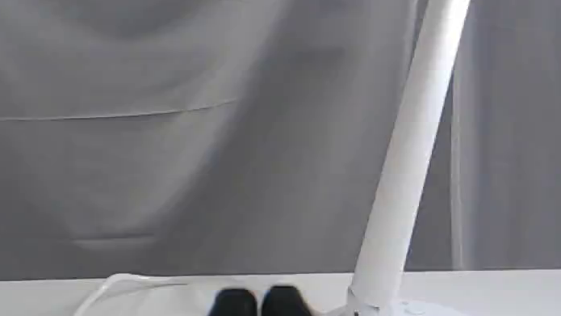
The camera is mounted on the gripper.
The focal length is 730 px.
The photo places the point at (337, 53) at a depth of 4.6 ft.
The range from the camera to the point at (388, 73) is 4.6 ft.
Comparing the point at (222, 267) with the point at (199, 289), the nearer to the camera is the point at (199, 289).
